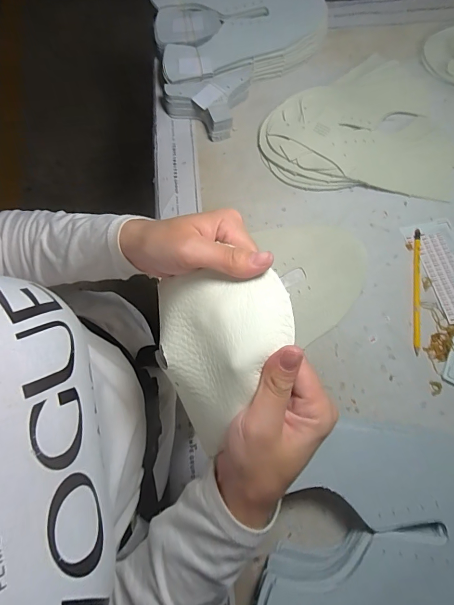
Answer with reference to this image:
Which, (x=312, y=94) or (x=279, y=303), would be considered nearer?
(x=279, y=303)

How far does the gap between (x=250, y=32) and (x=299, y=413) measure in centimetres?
58.2

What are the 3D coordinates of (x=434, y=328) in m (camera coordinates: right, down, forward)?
(0.283, 0.023, 0.503)

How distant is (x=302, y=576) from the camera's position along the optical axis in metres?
0.434

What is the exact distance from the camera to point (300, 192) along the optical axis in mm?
530

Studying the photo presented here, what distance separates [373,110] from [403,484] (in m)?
0.520

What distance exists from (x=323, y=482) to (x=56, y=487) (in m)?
0.299

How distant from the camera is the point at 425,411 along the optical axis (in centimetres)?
49.6

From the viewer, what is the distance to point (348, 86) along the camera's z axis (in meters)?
0.530

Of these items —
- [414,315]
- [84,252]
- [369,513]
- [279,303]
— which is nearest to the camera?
[279,303]

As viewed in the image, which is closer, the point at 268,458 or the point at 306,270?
the point at 268,458

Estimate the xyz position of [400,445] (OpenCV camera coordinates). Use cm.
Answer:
(19.2, 14.5, 43.4)

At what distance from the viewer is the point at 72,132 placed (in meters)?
1.999

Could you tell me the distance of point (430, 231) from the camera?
0.523 metres

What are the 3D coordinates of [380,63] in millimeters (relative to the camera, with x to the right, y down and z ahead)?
(270, -426, 548)

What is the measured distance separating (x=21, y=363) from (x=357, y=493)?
370 mm

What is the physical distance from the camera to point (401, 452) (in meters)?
0.433

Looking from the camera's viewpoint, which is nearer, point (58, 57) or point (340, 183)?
point (340, 183)

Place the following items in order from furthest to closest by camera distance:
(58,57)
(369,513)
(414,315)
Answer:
(58,57), (414,315), (369,513)

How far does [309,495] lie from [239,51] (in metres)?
0.637

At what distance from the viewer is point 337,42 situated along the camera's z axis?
0.561m

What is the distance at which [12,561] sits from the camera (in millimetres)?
188

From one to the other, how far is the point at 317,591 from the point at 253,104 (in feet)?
2.077
